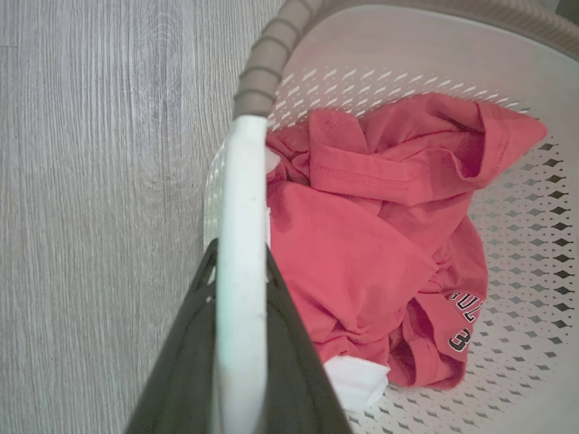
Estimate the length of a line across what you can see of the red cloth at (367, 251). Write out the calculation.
Physical size: about 17.9 cm
Edges: (332, 356), (420, 95)
Size in the image = sqrt((420 - 332)^2 + (356 - 95)^2) = 275 px
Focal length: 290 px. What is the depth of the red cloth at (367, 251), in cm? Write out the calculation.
Depth = focal length * physical size / size in the image = 290 * 17.9 / 275 = 18.9 cm
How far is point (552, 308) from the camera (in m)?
0.221
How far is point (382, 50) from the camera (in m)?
0.151
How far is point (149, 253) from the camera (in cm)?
23.0
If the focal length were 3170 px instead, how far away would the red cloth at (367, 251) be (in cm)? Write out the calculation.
Depth = focal length * physical size / size in the image = 3170 * 17.9 / 275 = 206.3 cm
